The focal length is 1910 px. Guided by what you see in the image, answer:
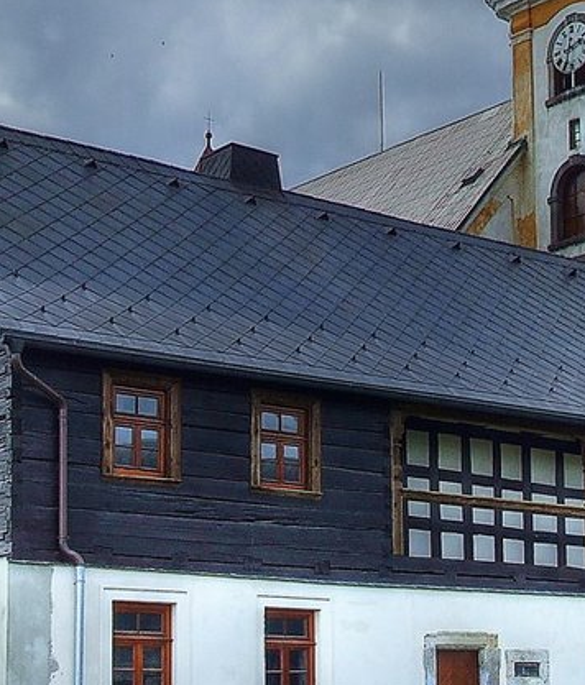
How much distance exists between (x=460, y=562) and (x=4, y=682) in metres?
7.35

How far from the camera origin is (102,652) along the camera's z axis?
22325mm

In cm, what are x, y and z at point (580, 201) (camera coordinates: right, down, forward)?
(691, -338, 4546)

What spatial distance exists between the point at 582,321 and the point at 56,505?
509 inches

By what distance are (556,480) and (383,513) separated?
3646 millimetres

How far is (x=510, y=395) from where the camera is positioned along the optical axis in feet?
88.6

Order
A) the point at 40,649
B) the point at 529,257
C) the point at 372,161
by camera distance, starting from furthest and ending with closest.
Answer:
the point at 372,161 → the point at 529,257 → the point at 40,649

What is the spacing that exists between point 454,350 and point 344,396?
10.4ft

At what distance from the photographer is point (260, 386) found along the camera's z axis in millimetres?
24402

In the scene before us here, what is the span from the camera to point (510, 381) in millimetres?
27597

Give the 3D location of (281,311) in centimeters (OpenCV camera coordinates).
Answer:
(-14, -43, 2610)

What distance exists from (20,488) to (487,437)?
784 centimetres

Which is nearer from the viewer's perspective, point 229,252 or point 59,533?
point 59,533

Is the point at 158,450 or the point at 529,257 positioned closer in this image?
the point at 158,450

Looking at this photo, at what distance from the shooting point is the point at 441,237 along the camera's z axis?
1262 inches

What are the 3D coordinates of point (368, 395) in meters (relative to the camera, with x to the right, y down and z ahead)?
(1.01, 0.69, 25.25)

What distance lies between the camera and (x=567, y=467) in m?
28.2

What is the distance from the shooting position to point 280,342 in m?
25.1

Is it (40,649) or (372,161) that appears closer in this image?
(40,649)

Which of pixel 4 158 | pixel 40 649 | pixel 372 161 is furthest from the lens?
pixel 372 161

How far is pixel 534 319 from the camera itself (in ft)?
102

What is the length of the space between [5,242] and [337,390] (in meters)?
4.67

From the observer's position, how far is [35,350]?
22390 mm
